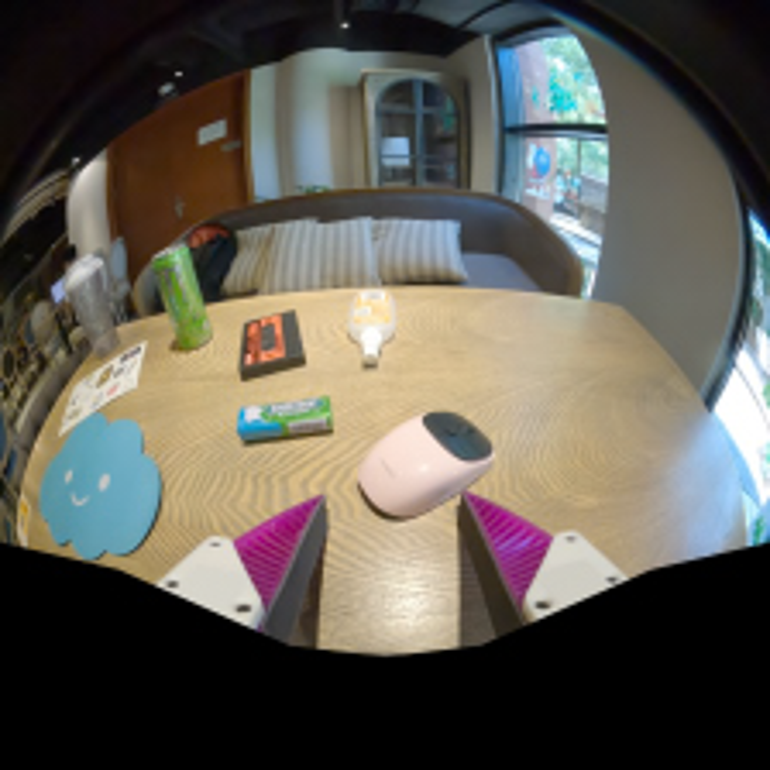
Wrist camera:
Could the gripper sweep through the whole right half of the photo and hit the part of the dark box located at (x=269, y=342)?
A) yes B) no
B
For the part of the dark box located at (x=269, y=342) to be kept by the crop, which half of the frame should be trimmed off, left or right?
A) left B) right
B
